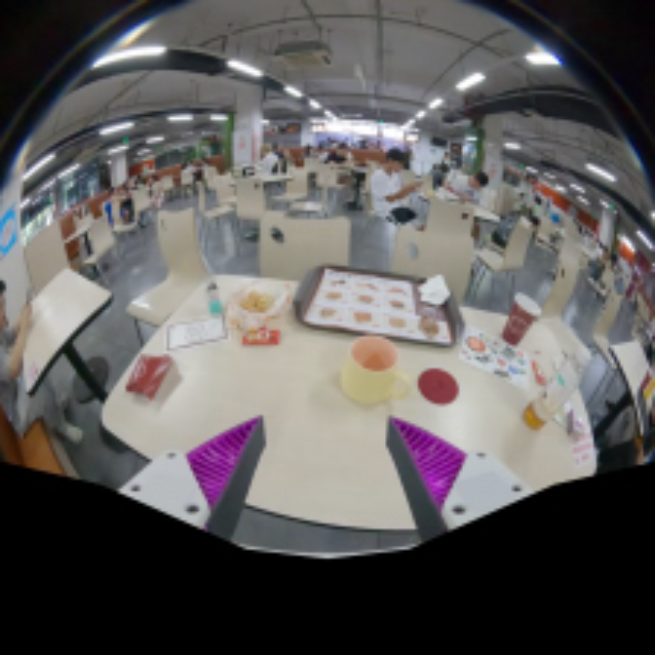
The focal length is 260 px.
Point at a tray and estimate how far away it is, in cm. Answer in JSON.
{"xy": [305, 290], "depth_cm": 66.4}
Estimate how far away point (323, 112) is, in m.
5.563
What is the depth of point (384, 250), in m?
3.012
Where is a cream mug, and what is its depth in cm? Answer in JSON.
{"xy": [369, 375], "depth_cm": 38.5}
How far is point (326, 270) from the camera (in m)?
0.799
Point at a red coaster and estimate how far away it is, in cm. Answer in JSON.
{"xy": [434, 384], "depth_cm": 47.3}
